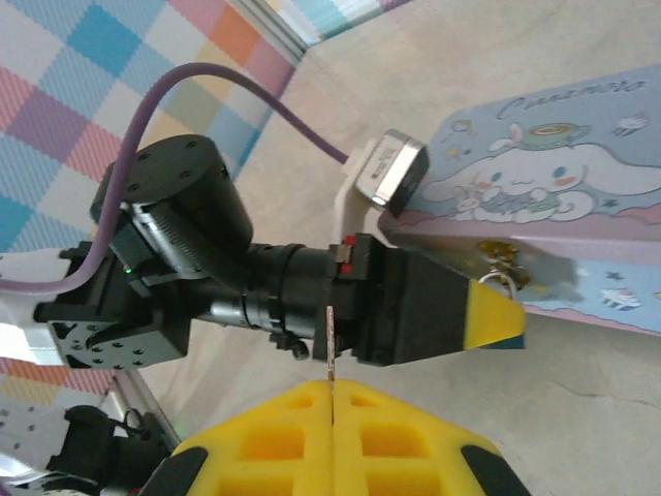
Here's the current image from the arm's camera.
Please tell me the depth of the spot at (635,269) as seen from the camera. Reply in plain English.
It's roughly 16.6 cm from the lens.
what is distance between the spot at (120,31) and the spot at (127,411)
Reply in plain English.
My estimate is 63.5 cm.
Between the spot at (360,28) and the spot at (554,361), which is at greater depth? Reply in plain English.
The spot at (360,28) is further away.
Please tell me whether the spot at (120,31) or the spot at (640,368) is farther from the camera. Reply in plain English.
I'd go with the spot at (120,31).
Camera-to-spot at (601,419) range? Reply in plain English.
Somewhere near 22.6 cm.
